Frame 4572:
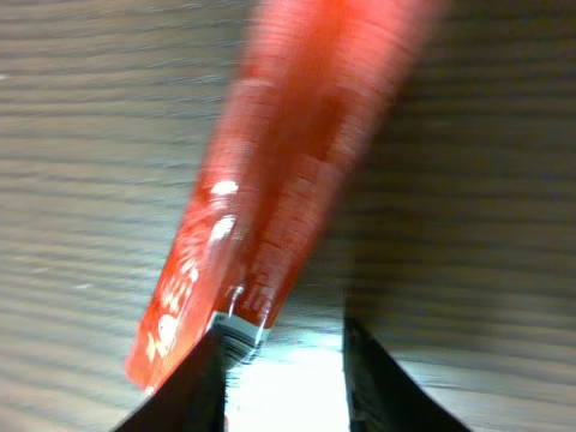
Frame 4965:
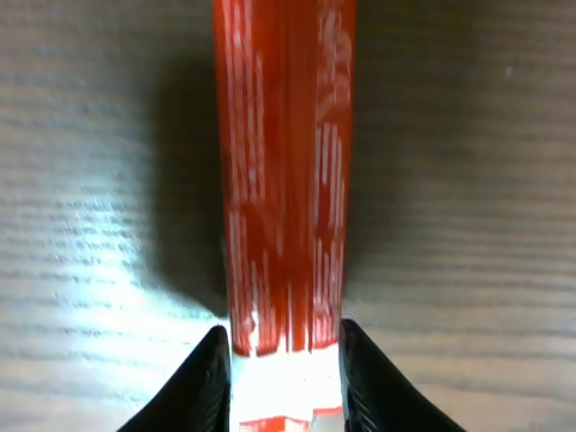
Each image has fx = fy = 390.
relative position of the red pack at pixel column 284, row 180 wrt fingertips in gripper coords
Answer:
right: 2mm / up: 44mm / forward: 5mm
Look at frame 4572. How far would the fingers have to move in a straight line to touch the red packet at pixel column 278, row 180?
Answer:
43mm
